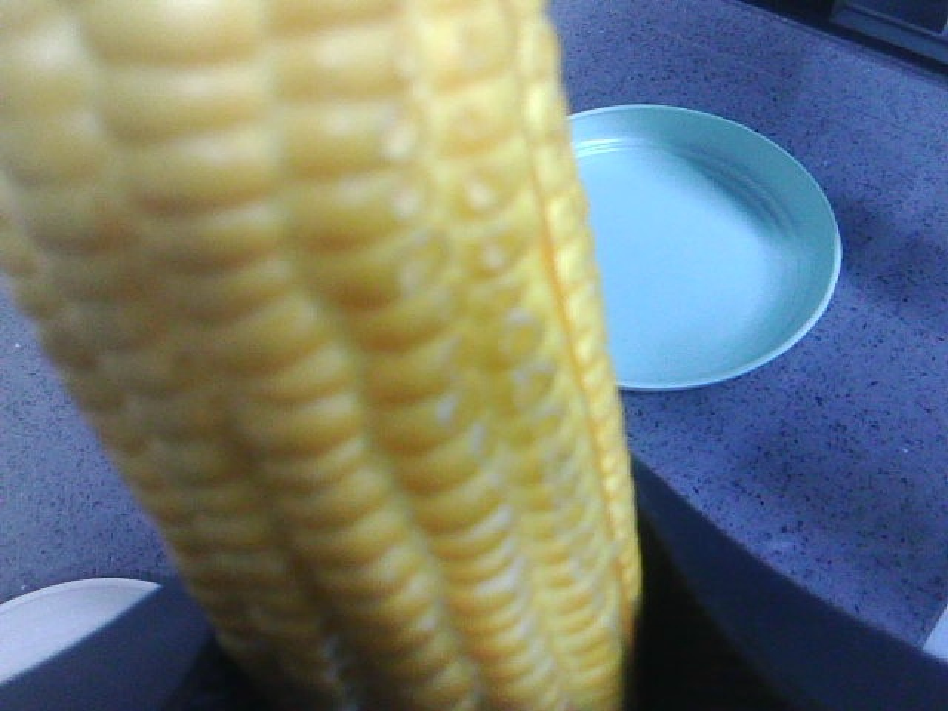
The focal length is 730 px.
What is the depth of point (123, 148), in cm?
4.8
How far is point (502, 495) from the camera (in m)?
0.07
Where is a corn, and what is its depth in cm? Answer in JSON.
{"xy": [298, 243], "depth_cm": 5.2}
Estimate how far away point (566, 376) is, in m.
0.07
